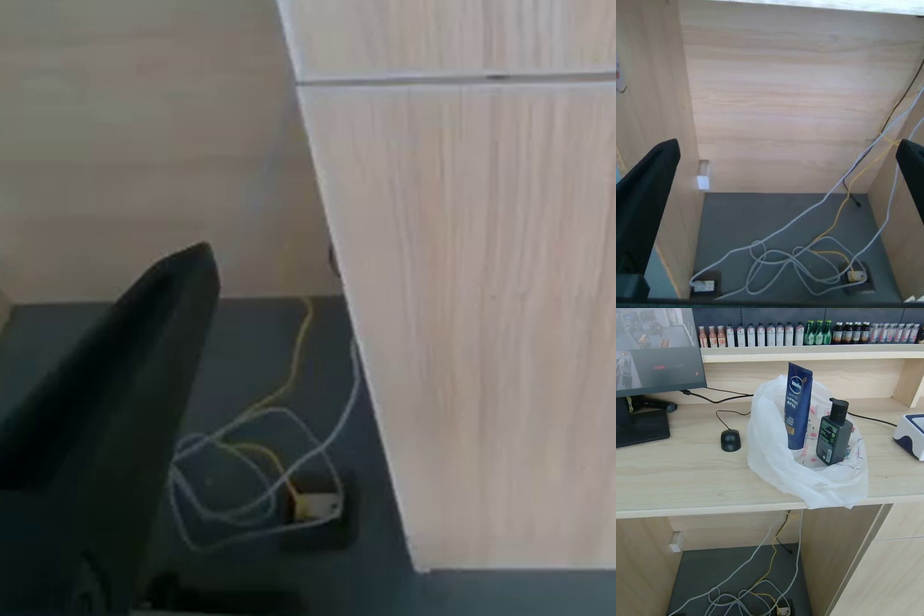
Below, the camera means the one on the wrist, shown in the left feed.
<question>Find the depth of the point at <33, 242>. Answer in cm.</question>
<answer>131.8 cm</answer>
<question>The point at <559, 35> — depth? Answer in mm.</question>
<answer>336 mm</answer>
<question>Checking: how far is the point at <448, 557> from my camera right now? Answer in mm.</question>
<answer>963 mm</answer>
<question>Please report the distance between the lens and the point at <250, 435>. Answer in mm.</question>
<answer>1174 mm</answer>
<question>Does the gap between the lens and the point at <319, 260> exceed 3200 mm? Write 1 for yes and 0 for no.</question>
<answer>0</answer>
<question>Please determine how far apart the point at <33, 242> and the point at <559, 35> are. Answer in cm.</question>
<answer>112.8 cm</answer>
